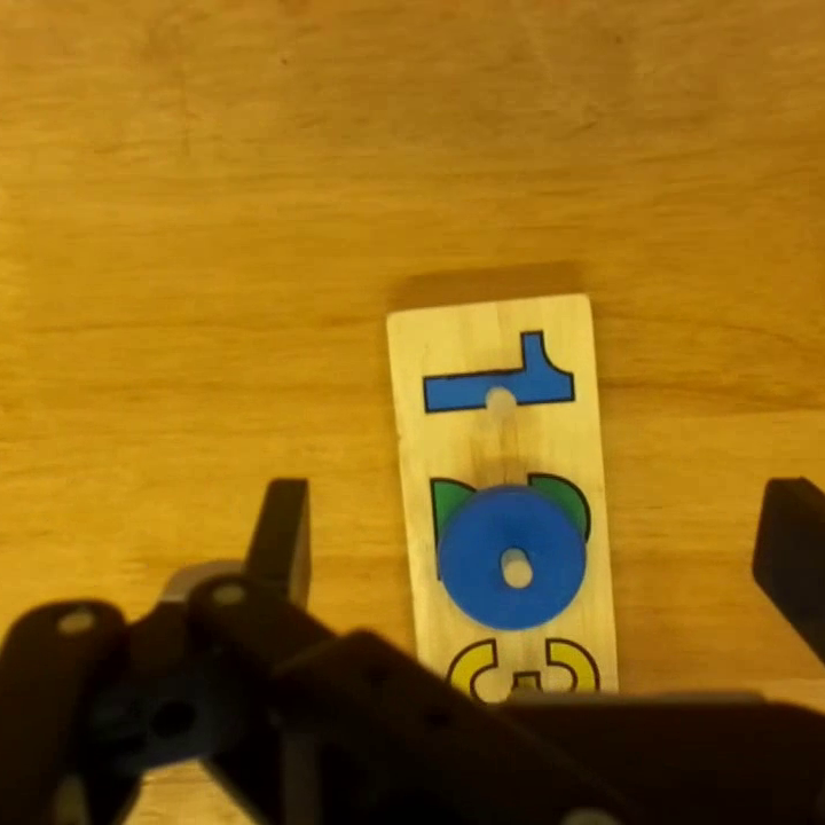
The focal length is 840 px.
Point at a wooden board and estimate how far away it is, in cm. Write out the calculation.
Pixel: (486, 356)
Edge pixels: (405, 508), (603, 491)
Size in the image = sqrt((603 - 405)^2 + (508 - 491)^2) = 199 px
Physical size: about 5.5 cm
Distance = focal length * physical size / size in the image = 840 * 5.5 / 199 = 23.2 cm
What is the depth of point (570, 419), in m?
0.232
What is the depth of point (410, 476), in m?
0.237
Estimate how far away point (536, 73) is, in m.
0.229
